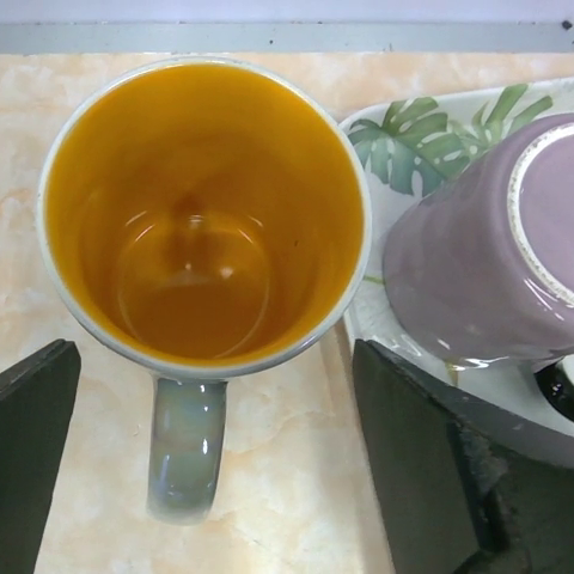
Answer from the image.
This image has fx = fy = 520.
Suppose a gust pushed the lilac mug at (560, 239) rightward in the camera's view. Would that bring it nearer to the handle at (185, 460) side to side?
No.
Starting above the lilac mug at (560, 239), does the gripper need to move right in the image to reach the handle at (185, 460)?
No.
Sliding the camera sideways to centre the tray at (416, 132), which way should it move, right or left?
Right.
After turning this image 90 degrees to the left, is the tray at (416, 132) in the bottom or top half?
Top.
